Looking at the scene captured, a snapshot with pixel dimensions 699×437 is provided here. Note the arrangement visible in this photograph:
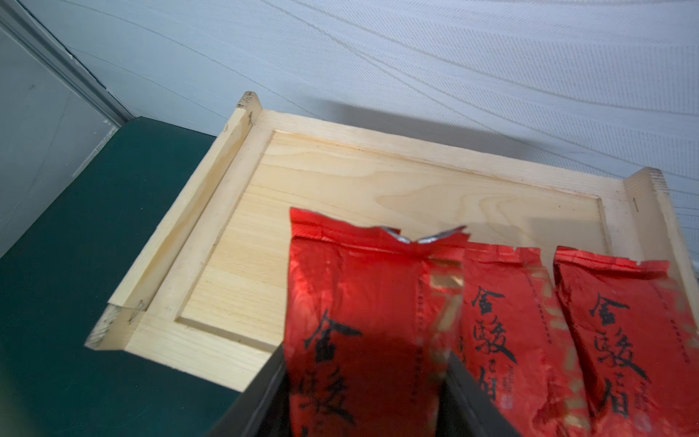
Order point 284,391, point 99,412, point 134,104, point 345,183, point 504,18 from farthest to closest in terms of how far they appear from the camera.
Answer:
point 134,104, point 99,412, point 504,18, point 345,183, point 284,391

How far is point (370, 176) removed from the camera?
0.624 feet

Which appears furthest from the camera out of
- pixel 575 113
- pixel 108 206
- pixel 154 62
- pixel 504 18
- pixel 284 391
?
pixel 108 206

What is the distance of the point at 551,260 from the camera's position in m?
0.160

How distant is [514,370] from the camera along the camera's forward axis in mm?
111

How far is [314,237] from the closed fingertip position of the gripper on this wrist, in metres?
0.051

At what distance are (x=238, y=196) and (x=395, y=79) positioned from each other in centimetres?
21.2

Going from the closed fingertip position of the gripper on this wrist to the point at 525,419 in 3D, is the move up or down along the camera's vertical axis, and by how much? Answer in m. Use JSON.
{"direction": "down", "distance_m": 0.031}

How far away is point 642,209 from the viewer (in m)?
0.165

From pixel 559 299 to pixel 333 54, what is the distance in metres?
0.291

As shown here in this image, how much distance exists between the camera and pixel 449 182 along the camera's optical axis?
0.187 metres

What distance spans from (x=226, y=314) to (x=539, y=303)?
17.3 cm

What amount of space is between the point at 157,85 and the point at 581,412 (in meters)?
0.597

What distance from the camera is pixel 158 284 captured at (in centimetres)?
14.7

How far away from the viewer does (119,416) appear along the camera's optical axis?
29.6 centimetres

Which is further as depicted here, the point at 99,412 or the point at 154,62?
the point at 154,62

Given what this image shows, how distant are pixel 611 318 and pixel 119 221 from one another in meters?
0.602

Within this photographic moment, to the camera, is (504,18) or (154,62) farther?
(154,62)

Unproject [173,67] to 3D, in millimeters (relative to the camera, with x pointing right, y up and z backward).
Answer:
(-275, 204, -366)

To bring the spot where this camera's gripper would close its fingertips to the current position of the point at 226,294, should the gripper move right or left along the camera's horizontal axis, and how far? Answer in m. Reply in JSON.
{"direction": "left", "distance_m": 0.080}

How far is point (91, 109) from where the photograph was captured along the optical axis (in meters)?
0.457

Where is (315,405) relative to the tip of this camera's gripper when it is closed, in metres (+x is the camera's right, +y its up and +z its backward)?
(-0.012, 0.001, 0.027)

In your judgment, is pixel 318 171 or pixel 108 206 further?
pixel 108 206

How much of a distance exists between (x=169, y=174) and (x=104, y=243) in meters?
0.141

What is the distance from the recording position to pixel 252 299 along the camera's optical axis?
149 millimetres

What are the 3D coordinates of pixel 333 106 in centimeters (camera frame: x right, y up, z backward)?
(-3.2, 13.7, -33.6)

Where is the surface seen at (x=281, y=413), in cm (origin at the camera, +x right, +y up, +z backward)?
(-2.1, -5.3, -7.0)
